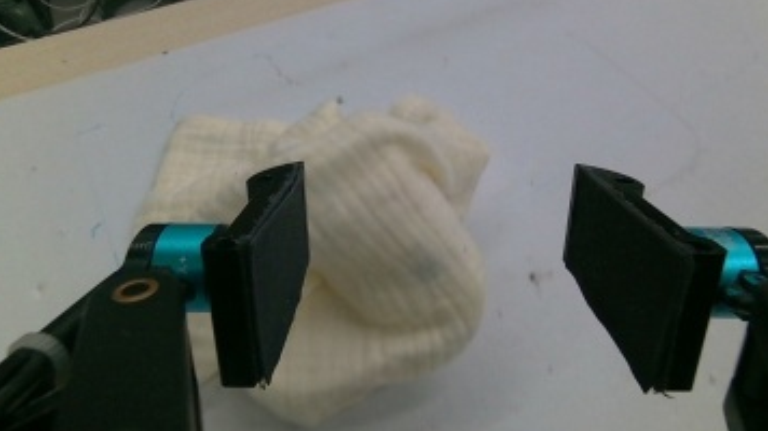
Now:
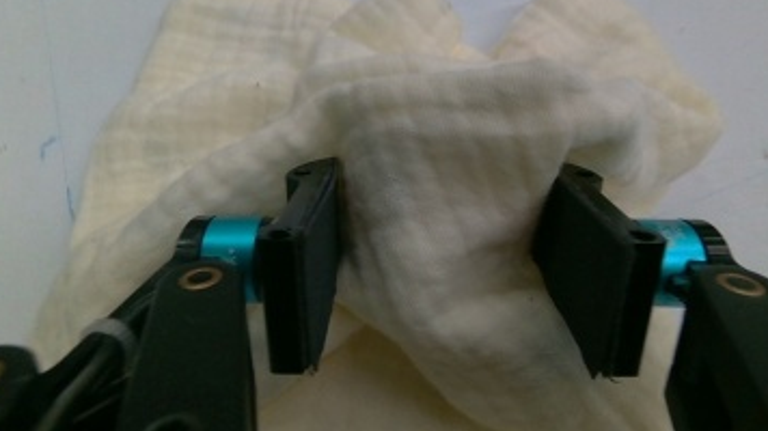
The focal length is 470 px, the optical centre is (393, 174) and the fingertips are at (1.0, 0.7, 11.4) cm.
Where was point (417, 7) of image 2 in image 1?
[326, 124]
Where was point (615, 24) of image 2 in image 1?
[429, 115]
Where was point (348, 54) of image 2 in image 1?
[292, 143]
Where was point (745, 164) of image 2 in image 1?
[520, 189]
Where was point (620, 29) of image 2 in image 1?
[431, 116]
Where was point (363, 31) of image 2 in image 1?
[299, 135]
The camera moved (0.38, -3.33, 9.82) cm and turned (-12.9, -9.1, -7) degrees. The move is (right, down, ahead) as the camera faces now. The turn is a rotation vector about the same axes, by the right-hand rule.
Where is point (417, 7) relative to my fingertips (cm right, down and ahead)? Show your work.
In image 1: (326, 124)
Lens distortion: small
Without the rotation = (326, 124) rotated by (12.9, 9.1, 7) degrees = (413, 10)
Shift in x = 413 − 417 = -4 px, too small to triangulate
Estimated depth ≈ 15.1 cm
Right of the camera = (x − centre x) × depth ÷ focal length = (417 − 393) × 15.1 ÷ 470 = 0.8 cm
Down from the camera = (y − centre y) × depth ÷ focal length = (7 − 174) × 15.1 ÷ 470 = -5.4 cm
Offset = (right, down, depth) − fingertips = (0.8, -5.4, 15.1) − (1.0, 0.7, 11.4) = (-0.2, -6.1, 3.7) cm
Would the fingertips close on that exact spot? no
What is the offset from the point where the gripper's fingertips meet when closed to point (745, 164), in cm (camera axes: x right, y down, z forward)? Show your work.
In image 1: (520, 189)
Lens distortion: small
Without the rotation = (520, 189) rotated by (12.9, 9.1, 7) degrees = (611, 101)
Shift in x = 611 − 745 = -134 px
Pixels from centre = 611 − 393 = 218 px
Depth = (focal length × move right − pixels from centre × move ahead) ÷ shift = (470 × 0.38 − 218 × 9.82) ÷ (-134) = (178.6 − 2140.76) ÷ (-134) = -1962.16 ÷ (-134) = 14.6 cm
Right of the camera ≈ 11.1 cm
Down from the camera ≈ -0.3 cm
Offset = (right, down, depth) − fingertips = (11.1, -0.3, 14.6) − (1.0, 0.7, 11.4) = (10.1, -1.0, 3.2) cm
Would the fingertips close on that exact spot? no
